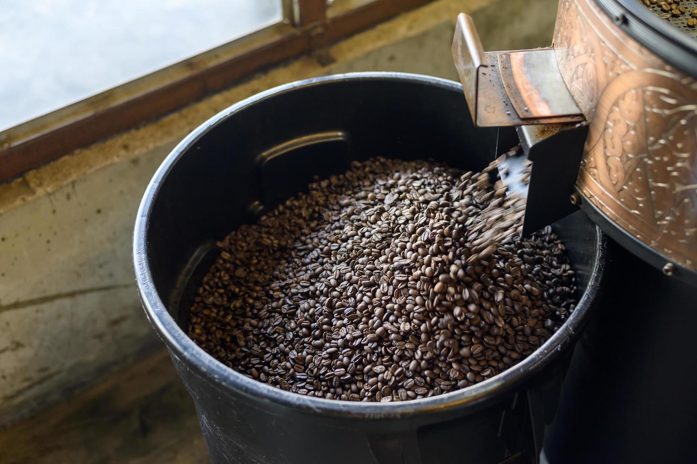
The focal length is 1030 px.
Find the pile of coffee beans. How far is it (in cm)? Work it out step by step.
Position in the image: (383, 286)
Edges: (191, 308), (570, 269)
Size in the image = sqrt((570 - 191)^2 + (308 - 269)^2) = 381 px
True size ≈ 43.0 cm
Distance from the camera = focal length * true size / size in the image = 1030 * 43.0 / 381 = 116.2 cm
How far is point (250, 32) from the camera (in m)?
1.538
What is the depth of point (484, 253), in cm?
110.8
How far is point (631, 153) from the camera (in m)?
0.910
